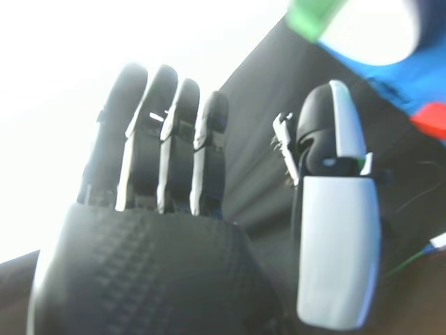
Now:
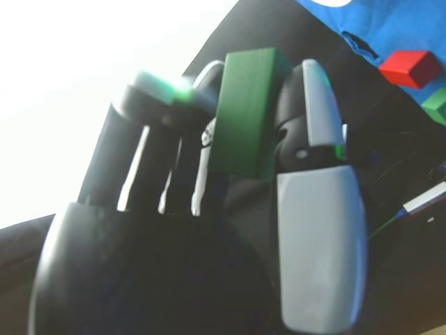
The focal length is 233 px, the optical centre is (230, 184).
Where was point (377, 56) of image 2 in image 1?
[405, 102]
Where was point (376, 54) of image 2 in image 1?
[405, 100]
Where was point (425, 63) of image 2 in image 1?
out of view
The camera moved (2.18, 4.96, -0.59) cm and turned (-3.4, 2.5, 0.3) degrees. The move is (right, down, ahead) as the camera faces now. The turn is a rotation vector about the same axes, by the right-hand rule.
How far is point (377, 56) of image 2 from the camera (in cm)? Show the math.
Same point in image 1: (405, 102)
Lens distortion: too large to triangulate
Depth ≈ 33.0 cm
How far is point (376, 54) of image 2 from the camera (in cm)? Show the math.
Same point in image 1: (405, 100)
Lens distortion: too large to triangulate
Depth ≈ 32.8 cm
